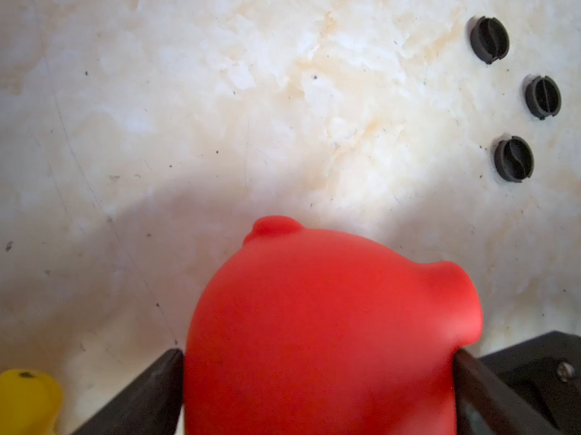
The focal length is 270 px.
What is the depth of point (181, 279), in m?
0.15
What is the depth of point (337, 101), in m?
0.18
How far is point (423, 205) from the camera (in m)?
0.20
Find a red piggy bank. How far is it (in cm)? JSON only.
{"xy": [329, 328], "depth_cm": 7.4}
